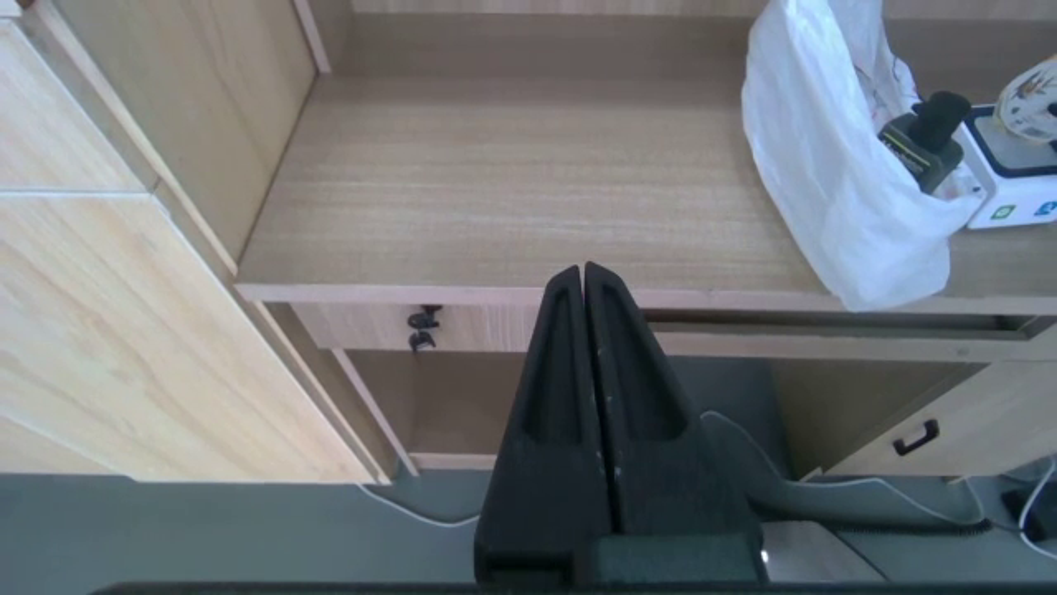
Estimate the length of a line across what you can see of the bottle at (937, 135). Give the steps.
Actual size ≈ 6.3 cm
Endpoints: (913, 106), (959, 163)
Size in the image = √((959 − 913)² + (163 − 106)²) = 73 px
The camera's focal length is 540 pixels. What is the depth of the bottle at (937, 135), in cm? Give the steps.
Depth = focal length × actual size / size in the image = 540 × 6.3 / 73 = 46.6 cm
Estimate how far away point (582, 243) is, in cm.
53.3
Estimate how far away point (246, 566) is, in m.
1.045
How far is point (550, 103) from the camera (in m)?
0.652
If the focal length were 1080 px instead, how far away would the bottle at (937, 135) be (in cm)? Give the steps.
Depth = focal length × actual size / size in the image = 1080 × 6.3 / 73 = 93.2 cm
